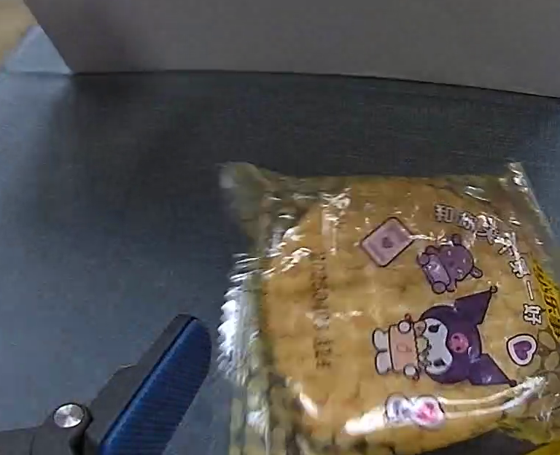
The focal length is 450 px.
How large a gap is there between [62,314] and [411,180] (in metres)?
0.144

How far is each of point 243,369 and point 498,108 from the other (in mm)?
127

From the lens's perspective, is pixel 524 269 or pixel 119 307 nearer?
pixel 524 269

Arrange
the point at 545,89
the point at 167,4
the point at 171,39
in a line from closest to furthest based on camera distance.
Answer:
1. the point at 545,89
2. the point at 167,4
3. the point at 171,39

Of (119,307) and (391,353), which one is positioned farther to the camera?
(119,307)

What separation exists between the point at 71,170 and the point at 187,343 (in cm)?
14.0

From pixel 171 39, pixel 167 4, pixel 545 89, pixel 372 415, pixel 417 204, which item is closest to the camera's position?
pixel 372 415

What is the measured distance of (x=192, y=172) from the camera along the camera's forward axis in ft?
0.584

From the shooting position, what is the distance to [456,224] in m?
0.113

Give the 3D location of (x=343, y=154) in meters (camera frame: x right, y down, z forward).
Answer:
(0.023, -0.026, 0.159)

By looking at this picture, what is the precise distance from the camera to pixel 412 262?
11.1 centimetres

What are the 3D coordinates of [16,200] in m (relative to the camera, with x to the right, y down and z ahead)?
(-0.144, -0.011, 0.212)

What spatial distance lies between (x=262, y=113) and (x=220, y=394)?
11.0 cm

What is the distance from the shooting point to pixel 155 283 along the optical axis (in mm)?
159

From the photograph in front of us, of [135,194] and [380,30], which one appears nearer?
[380,30]

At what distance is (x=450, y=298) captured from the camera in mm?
104

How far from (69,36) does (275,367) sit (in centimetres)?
21.3

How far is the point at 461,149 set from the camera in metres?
0.145

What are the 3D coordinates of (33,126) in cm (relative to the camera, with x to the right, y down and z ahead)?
(-15.4, -5.5, 23.9)

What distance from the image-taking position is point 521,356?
3.66 inches

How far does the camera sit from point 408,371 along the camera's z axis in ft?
0.327

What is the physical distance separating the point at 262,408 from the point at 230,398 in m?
0.024

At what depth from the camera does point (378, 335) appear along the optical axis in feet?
0.346
